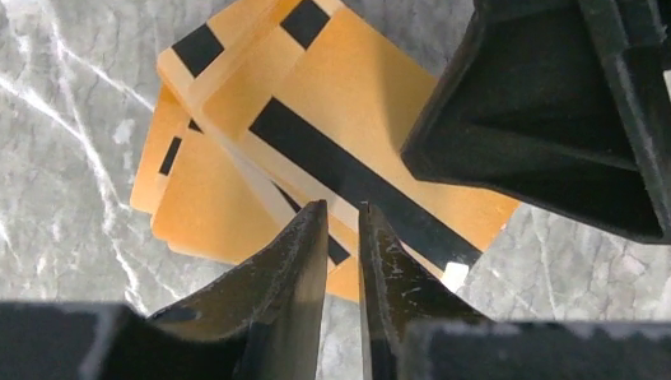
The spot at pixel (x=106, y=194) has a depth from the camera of 18.6 cm.
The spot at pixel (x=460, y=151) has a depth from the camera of 14.9 cm.
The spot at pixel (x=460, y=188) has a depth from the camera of 17.9 cm.
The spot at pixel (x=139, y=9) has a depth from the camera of 17.8 cm.
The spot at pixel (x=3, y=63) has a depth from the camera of 17.6 cm.
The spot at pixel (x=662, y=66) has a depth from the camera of 10.3 cm.
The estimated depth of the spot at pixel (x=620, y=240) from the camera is 20.8 cm.
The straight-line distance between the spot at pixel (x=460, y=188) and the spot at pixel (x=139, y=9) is 11.9 cm.
